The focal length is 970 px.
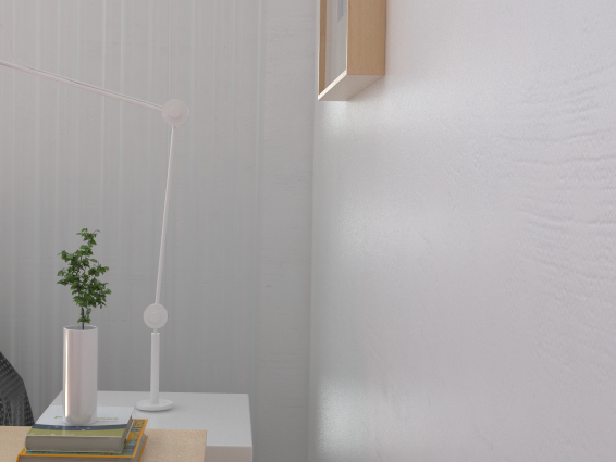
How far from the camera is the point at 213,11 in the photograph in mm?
2258

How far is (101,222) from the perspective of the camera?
7.51ft

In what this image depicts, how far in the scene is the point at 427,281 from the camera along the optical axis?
38.8 inches

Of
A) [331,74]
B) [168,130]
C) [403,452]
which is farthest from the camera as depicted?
[168,130]

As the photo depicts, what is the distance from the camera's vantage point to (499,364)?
73cm

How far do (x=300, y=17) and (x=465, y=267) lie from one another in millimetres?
1635

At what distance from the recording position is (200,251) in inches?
90.4

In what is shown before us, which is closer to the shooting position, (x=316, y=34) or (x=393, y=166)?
(x=393, y=166)

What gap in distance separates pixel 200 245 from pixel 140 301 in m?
0.20

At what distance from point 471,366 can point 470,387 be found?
2 centimetres

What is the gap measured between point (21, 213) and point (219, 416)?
2.50 ft

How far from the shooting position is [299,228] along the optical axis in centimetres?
239

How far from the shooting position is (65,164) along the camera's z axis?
2.26 m

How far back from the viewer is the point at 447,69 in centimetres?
90

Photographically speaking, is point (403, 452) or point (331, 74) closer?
point (403, 452)

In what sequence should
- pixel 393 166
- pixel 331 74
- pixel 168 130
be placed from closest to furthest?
1. pixel 393 166
2. pixel 331 74
3. pixel 168 130

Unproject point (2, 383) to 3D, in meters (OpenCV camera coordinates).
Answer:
(-0.66, 0.33, 2.05)

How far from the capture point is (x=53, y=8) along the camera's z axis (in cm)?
223

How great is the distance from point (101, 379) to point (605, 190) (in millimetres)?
1946

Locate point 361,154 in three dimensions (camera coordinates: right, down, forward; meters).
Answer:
(0.08, -0.12, 1.49)

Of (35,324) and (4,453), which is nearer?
(4,453)

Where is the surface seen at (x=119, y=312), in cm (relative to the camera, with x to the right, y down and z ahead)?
(-45, 20, 230)

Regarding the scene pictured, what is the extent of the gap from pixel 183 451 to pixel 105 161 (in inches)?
39.9
